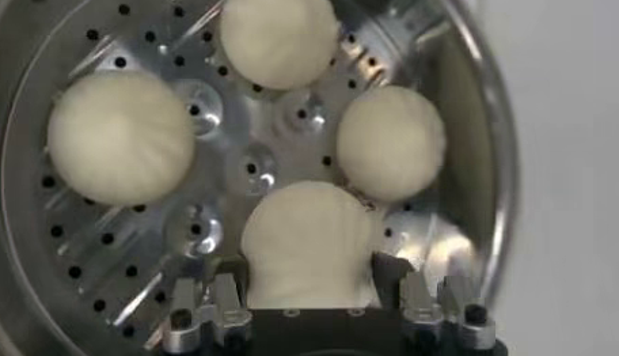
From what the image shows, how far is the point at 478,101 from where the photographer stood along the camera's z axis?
0.281 metres

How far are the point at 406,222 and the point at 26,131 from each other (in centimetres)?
23.9

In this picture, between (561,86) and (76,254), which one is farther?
(561,86)

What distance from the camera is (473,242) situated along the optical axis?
11.00 inches

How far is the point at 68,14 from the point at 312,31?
14.3 centimetres

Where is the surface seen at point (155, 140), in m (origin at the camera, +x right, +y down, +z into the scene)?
(-0.080, -0.019, 0.228)

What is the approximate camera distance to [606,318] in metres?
0.398

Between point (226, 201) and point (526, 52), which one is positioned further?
point (526, 52)

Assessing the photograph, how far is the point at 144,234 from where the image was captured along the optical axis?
0.263 metres

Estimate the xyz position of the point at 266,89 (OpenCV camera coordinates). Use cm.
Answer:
(-2.9, -5.9, 29.7)

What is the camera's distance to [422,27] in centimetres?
29.5

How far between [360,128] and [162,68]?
5.11 inches

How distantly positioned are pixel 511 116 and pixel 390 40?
9.9 cm

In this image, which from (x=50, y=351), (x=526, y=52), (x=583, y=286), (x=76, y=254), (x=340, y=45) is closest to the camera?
(x=50, y=351)

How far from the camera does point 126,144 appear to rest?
0.219m

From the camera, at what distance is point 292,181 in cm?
29.6

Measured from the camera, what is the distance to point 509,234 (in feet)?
0.876

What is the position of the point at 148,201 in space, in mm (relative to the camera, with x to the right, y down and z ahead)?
(-89, 13, 245)

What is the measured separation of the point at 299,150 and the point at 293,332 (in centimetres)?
16.1

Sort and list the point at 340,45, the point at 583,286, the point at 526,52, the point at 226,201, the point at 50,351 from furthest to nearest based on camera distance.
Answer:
the point at 526,52, the point at 583,286, the point at 340,45, the point at 226,201, the point at 50,351

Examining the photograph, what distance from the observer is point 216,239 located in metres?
0.277

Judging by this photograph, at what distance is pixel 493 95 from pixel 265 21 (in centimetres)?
14.6

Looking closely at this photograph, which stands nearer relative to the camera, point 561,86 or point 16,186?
point 16,186
